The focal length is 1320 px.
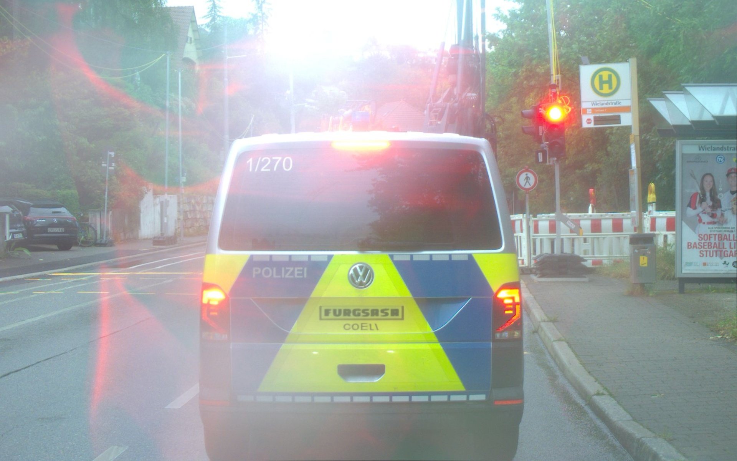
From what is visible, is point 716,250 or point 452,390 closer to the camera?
point 452,390

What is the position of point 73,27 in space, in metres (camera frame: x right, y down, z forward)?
(-10.83, -7.27, 48.70)

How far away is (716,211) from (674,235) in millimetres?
4400

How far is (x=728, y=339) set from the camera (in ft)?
43.9

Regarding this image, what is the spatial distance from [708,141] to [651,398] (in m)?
9.71

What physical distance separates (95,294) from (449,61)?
38.3 meters

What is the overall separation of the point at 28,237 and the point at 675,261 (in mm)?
18642

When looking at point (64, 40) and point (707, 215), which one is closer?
point (707, 215)

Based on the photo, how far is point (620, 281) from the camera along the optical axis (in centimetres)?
2208

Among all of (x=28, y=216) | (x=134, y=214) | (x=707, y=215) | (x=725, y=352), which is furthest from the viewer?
(x=134, y=214)

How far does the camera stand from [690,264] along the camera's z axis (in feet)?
61.9

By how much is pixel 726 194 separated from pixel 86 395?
11.2 meters

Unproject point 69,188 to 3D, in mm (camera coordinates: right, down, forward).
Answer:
(-9587, -1218, 42506)

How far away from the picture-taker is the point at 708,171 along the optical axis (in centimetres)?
1897

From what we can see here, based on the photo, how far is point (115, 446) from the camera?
27.6 ft

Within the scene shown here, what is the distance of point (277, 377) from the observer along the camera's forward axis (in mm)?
6996

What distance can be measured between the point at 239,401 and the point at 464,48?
51767 millimetres

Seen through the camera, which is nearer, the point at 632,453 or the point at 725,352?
the point at 632,453

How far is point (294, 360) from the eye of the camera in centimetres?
699

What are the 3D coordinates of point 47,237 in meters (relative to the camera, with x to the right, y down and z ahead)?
(-8.85, 0.32, 36.55)

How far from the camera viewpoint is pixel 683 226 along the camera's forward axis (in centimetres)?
2324

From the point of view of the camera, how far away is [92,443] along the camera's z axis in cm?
857

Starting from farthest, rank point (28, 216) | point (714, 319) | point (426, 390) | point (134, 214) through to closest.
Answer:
point (134, 214)
point (28, 216)
point (714, 319)
point (426, 390)
